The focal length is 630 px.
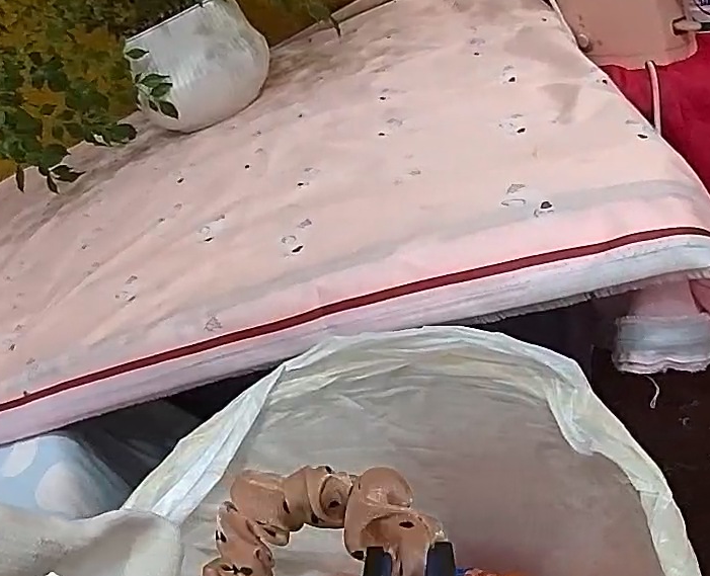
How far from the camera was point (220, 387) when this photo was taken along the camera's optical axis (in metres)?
0.353

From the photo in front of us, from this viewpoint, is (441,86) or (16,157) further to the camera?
(16,157)

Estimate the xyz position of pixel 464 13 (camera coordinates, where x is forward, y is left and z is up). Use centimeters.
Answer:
(68.5, -11.9, 32.9)

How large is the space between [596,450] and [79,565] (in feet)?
0.532

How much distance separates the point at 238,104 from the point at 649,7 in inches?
17.36

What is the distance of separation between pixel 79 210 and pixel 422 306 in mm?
488

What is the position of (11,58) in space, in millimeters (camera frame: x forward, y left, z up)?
(546, 349, 251)

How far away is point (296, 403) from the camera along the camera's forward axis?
285mm

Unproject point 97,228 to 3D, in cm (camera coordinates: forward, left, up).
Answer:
(55.5, 24.0, 6.4)

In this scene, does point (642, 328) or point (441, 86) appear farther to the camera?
point (441, 86)

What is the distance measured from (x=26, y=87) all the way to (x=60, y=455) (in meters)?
0.455

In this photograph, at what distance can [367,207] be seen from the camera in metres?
0.364

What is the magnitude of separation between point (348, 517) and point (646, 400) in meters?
0.498

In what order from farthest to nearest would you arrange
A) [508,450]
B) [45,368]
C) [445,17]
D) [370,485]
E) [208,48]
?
[445,17] → [208,48] → [45,368] → [508,450] → [370,485]

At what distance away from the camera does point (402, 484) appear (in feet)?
0.422

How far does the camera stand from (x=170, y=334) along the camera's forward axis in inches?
13.16

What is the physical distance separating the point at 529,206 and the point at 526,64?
257 millimetres

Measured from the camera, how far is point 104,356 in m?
0.347

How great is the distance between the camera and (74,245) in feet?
1.795

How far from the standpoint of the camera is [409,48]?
643 mm

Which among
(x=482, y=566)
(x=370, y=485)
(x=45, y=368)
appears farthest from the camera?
(x=45, y=368)

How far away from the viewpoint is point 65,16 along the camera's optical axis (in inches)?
25.13

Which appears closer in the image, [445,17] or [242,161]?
[242,161]
